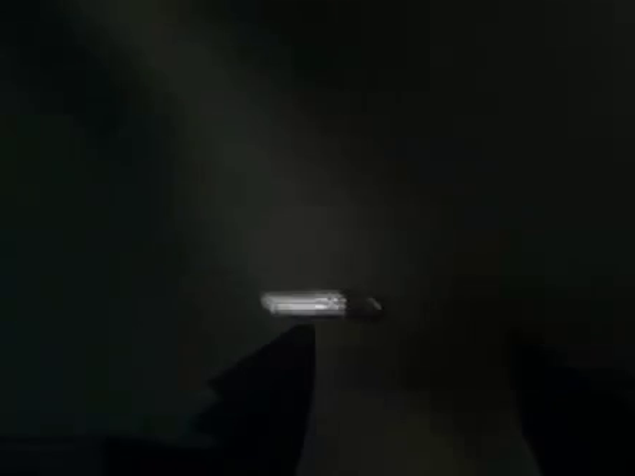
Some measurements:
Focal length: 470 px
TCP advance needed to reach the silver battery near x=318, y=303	7.2 cm
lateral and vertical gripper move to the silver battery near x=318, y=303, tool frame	left by 2.9 cm, down by 2.6 cm
